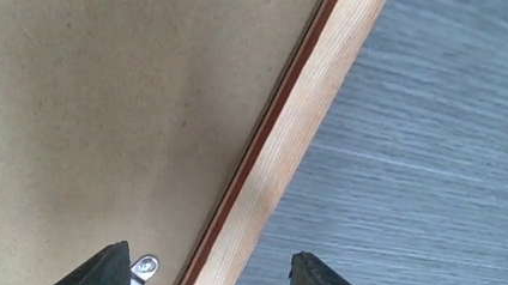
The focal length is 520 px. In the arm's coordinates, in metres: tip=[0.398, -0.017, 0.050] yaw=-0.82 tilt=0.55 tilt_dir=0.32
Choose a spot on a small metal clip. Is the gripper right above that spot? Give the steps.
Small metal clip: at (144, 267)
Where the gripper would land: (182, 215)
Error right in the image: about -0.014 m
Error up in the image: about -0.020 m
Image right, in the arm's axes = (cos(yaw), sin(yaw)) = (cos(-0.82), sin(-0.82)) = (0.682, -0.731)
Image up, in the arm's axes = (-sin(yaw), cos(yaw)) = (0.731, 0.682)
Move = error right * image right + error up * image up = -0.014 * (0.682, -0.731) + (-0.020) * (0.731, 0.682) = (-0.024, -0.003) m
Target = tip + move = (0.398, -0.017) + (-0.024, -0.003) = (0.374, -0.020) m
Length of the move = sqrt((-0.024)^2 + (-0.003)^2) = 0.024 m
Lined up (within 0.02 m)? 0.024 >= 0.02, so no
